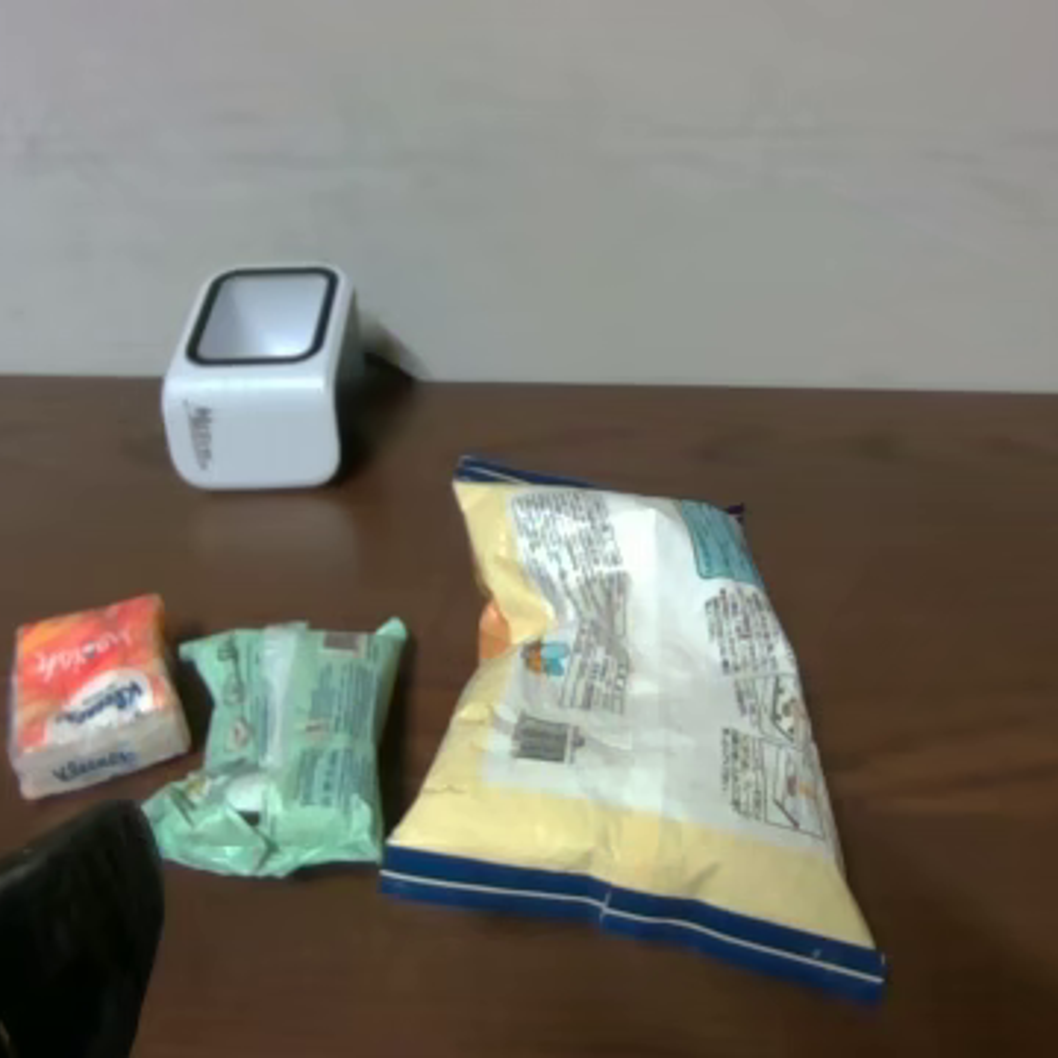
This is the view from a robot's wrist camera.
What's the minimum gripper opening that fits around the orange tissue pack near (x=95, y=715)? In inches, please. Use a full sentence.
The orange tissue pack near (x=95, y=715) is approximately 2.1 inches in width.

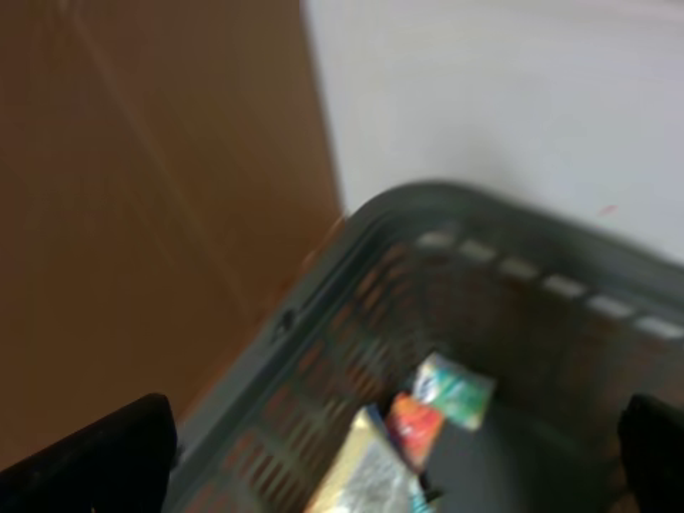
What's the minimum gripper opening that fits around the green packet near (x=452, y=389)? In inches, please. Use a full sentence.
The green packet near (x=452, y=389) is approximately 2.0 inches in width.

